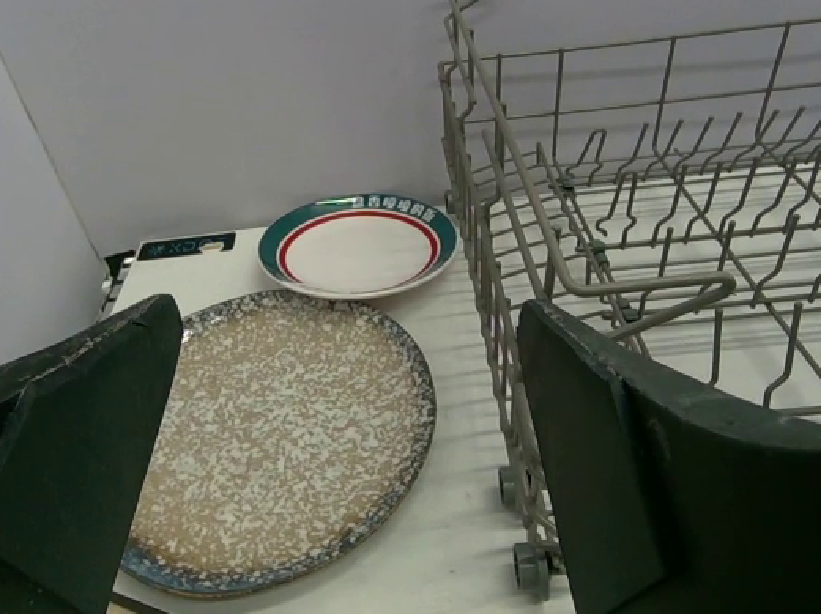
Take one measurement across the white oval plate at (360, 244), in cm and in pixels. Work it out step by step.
True size ≈ 19.6 cm
Edges: (259, 246), (456, 246)
Apparent size = 456 - 259 = 197 px
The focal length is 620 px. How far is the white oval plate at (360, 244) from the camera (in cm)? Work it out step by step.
Depth = focal length × true size / apparent size = 620 × 19.6 / 197 = 61.7 cm
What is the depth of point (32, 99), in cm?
59.9
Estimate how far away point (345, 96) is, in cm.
62.5
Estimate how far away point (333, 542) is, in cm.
39.1
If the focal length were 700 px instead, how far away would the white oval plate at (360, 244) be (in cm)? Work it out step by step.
Depth = focal length × true size / apparent size = 700 × 19.6 / 197 = 69.6 cm
